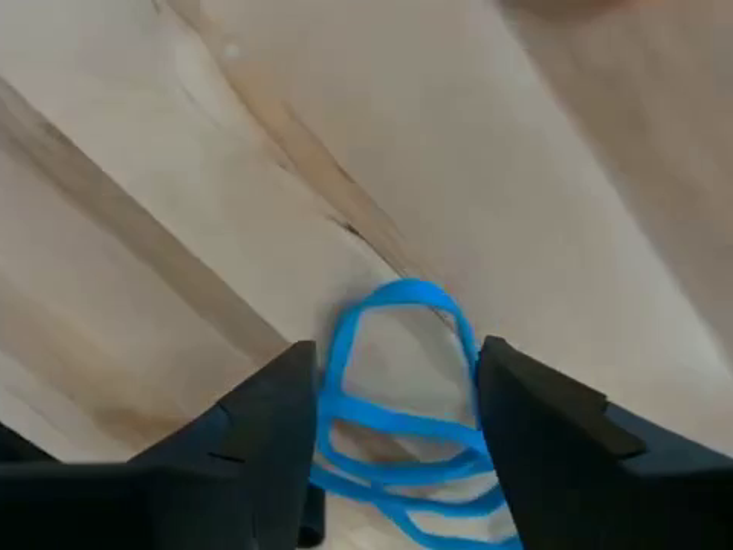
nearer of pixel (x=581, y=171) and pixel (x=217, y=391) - Pixel (x=581, y=171)
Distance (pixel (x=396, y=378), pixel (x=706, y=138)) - 91 millimeters
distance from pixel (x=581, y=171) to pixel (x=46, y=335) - 144 millimeters
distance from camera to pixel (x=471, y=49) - 98 millimeters
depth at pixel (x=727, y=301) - 123 millimeters
